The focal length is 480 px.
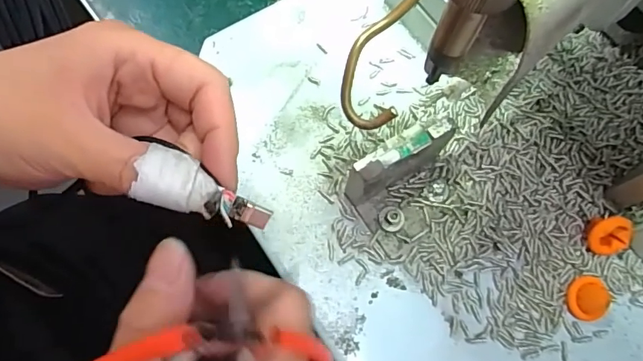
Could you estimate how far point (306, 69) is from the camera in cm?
25.9

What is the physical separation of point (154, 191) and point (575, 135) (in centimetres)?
21.2

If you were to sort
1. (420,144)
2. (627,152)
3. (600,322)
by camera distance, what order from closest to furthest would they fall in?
(420,144), (600,322), (627,152)

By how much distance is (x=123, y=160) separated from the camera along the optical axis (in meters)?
0.16

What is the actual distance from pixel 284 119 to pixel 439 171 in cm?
8.4

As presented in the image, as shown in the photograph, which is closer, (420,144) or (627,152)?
(420,144)

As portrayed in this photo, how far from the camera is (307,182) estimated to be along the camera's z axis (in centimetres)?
23.8

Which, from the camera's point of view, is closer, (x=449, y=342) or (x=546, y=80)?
(x=449, y=342)

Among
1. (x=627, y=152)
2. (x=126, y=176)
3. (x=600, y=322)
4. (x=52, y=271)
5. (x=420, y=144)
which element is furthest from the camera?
(x=52, y=271)

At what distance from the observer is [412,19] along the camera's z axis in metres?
0.27

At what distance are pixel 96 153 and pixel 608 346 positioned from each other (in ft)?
0.76

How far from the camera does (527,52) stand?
0.14 meters

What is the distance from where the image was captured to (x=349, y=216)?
0.23m

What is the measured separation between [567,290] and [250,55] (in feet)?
0.65

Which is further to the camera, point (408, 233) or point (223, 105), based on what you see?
point (408, 233)

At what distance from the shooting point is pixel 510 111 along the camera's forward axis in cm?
25.5

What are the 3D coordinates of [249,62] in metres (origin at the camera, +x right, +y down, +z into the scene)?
(-0.039, -0.064, 0.258)

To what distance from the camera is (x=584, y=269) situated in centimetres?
22.8

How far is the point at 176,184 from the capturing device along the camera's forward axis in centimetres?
16.2

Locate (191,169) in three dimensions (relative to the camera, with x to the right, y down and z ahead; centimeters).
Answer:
(-4.5, -0.4, 16.4)

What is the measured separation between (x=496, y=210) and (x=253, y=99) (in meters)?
0.14

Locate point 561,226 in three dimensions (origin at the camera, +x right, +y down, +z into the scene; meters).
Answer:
(0.118, 0.023, 0.235)

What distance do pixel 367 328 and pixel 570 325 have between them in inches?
3.73
